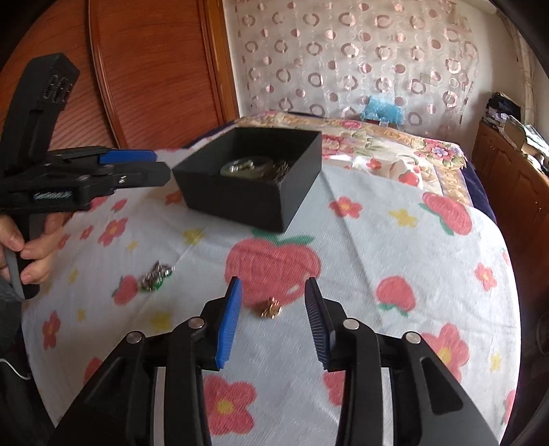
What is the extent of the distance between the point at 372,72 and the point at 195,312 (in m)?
2.05

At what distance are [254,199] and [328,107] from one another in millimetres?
1986

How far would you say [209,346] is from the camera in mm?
67

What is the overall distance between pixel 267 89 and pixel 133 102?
155.1 centimetres

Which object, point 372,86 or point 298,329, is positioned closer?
point 298,329

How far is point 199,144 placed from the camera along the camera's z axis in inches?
35.48

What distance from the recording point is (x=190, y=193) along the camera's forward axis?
8.41 inches

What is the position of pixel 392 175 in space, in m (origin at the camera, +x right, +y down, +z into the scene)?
(0.411, -0.192, 0.631)

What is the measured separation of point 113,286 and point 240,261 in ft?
0.47

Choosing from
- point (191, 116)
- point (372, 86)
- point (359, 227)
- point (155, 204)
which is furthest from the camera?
point (372, 86)

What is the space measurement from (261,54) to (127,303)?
2.27 metres

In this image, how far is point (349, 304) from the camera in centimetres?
14.1

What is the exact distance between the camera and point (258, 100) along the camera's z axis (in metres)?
1.93

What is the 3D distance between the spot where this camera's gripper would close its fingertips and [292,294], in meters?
0.03

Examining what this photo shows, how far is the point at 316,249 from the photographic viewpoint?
17.9cm

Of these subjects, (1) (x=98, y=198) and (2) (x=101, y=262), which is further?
(1) (x=98, y=198)

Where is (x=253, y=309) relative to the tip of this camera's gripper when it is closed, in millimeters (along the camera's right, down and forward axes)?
(-16, 21, 17)

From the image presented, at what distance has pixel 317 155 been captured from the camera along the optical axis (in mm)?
229

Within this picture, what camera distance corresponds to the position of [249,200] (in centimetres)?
18.0

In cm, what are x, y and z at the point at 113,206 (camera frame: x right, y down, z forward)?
(-26.9, -4.1, 27.8)

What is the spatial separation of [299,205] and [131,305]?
0.19 m

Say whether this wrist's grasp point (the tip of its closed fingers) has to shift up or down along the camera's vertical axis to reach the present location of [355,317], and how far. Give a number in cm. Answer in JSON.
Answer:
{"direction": "down", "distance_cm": 2.4}

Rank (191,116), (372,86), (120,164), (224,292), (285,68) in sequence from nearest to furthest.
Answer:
(120,164), (224,292), (191,116), (372,86), (285,68)

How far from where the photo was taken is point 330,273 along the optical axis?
16.1 centimetres

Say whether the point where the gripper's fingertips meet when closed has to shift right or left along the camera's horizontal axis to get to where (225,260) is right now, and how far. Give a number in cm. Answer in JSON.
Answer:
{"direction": "left", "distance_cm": 4.4}

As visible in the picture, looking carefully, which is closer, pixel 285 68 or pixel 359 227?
pixel 359 227

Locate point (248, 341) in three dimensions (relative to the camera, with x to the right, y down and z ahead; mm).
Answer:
(-17, 75, 129)
